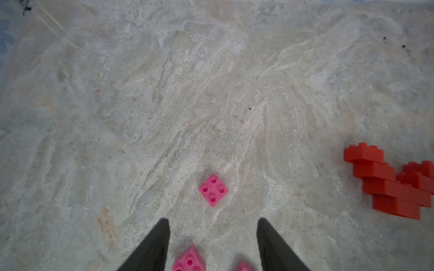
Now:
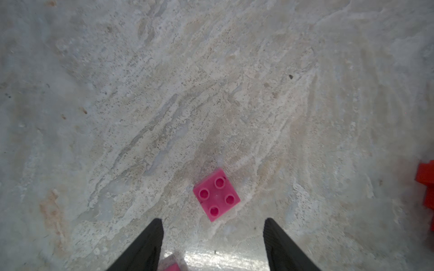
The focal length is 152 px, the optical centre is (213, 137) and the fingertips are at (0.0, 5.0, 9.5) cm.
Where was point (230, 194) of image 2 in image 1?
[222, 186]
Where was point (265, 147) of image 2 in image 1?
[241, 155]
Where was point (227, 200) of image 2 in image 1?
[220, 190]
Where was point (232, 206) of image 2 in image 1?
[224, 194]
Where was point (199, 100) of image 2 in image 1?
[194, 132]
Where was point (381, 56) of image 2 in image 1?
[303, 87]
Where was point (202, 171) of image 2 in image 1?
[202, 178]
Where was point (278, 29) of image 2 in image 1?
[237, 82]
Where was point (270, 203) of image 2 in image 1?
[250, 192]
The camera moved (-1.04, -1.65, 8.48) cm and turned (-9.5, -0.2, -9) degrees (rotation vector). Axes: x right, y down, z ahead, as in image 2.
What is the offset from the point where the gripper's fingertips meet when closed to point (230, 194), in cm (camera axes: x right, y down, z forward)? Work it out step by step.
In image 1: (222, 186)
Lens distortion: small
Without the rotation = (222, 186) rotated by (9.5, 0.2, 9) degrees = (217, 160)
Shift in y = 160 - 194 = -34 px
Pixels from centre = 160 - 137 = 23 px
Depth = (focal length * move down - pixels from centre * move ahead) / shift = (152 * (-1.65) - 23 * 8.48) / (-34) = (-250.8 - 195.04) / (-34) = -445.84 / (-34) = 13.1 cm
Right of the camera ≈ 1.5 cm
Down from the camera ≈ 4.5 cm
Offset = (right, down, depth) - fingertips = (1.5, 4.5, 13.1) - (0.0, 5.0, 9.5) = (1.5, -0.5, 3.6) cm
Between the fingers? no
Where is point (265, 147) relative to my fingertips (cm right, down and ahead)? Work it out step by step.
In image 1: (241, 155)
Lens distortion: small
Without the rotation = (241, 155) rotated by (9.5, 0.2, 9) degrees = (240, 134)
Shift in x = 240 - 265 = -25 px
Pixels from centre = 240 - 213 = 27 px
Depth = (focal length * move right - pixels from centre * move ahead) / shift = (152 * (-1.04) - 27 * 8.48) / (-25) = (-158.08 - 228.96) / (-25) = -387.04 / (-25) = 15.5 cm
Right of the camera = (x - centre x) * depth / focal length = (265 - 213) * 15.5 / 152 = 5.3 cm
Down from the camera = (y - centre y) * depth / focal length = (147 - 137) * 15.5 / 152 = 1.0 cm
Offset = (right, down, depth) - fingertips = (5.3, 1.0, 15.5) - (0.0, 5.0, 9.5) = (5.3, -4.0, 6.0) cm
Between the fingers? no
